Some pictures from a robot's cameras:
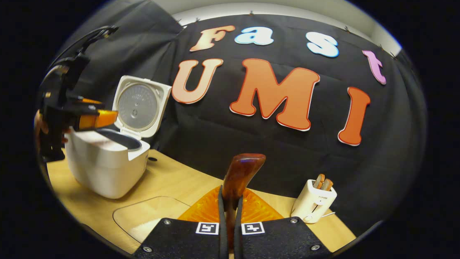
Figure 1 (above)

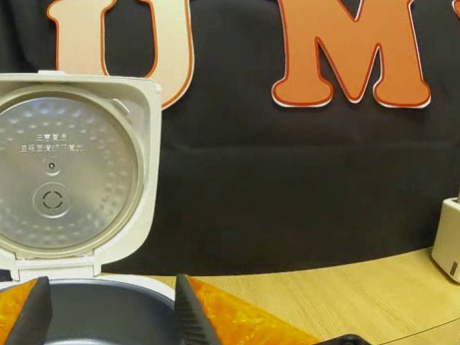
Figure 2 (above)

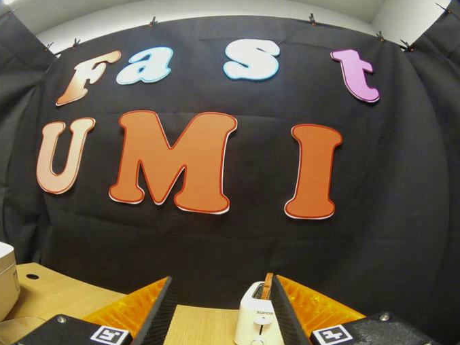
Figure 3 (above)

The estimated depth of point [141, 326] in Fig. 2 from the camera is 29 centimetres.
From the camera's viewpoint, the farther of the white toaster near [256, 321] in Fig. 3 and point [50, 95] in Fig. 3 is point [50, 95] in Fig. 3.
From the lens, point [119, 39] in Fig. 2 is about 55 centimetres away.
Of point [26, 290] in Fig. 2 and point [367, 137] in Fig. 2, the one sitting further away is point [367, 137] in Fig. 2.
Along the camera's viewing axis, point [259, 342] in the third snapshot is 34 centimetres out.
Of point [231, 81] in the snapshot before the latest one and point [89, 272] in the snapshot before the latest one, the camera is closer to point [89, 272] in the snapshot before the latest one.
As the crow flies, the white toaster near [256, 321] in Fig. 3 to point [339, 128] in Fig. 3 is 63 centimetres.
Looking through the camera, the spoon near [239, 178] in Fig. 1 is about 10 centimetres away.
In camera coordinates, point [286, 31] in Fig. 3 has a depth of 66 centimetres.
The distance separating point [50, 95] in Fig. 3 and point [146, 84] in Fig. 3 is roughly 54 centimetres.
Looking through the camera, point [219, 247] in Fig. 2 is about 64 centimetres away.
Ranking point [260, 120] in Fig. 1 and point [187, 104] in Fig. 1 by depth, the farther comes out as point [187, 104] in Fig. 1.
